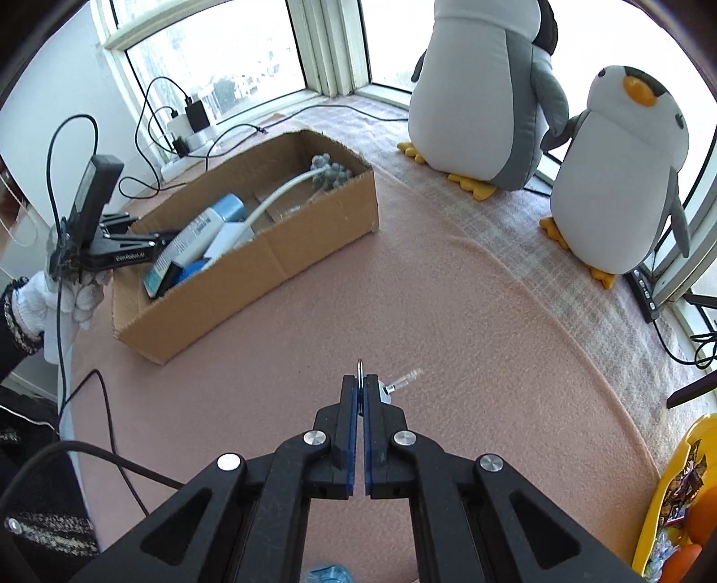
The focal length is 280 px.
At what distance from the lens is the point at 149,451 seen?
17.1 cm

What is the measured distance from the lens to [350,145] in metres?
0.356

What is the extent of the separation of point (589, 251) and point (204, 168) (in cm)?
58.6

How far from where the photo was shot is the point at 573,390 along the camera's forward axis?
0.159 m

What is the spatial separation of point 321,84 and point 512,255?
593mm

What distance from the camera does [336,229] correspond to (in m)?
0.223

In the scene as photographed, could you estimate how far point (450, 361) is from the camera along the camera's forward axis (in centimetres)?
18.7

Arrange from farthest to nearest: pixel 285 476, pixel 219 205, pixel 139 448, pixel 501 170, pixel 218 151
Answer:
pixel 218 151, pixel 219 205, pixel 501 170, pixel 139 448, pixel 285 476

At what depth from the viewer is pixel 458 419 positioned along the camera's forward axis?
0.166 meters

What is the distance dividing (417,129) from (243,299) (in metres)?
0.277

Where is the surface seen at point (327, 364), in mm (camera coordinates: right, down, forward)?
(-24, 38, 197)

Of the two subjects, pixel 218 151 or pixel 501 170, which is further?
pixel 218 151

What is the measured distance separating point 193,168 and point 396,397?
0.538 m

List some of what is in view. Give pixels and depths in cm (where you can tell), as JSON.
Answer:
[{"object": "pink blanket", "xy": [471, 341], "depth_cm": 19.2}, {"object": "key ring", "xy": [360, 367]}, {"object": "cardboard box", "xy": [287, 265], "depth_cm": 22.0}]

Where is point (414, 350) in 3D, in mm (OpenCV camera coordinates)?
(39, 28, 194)

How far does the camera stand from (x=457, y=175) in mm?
282

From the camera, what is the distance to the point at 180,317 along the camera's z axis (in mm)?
186

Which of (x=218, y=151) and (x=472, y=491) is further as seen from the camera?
(x=218, y=151)
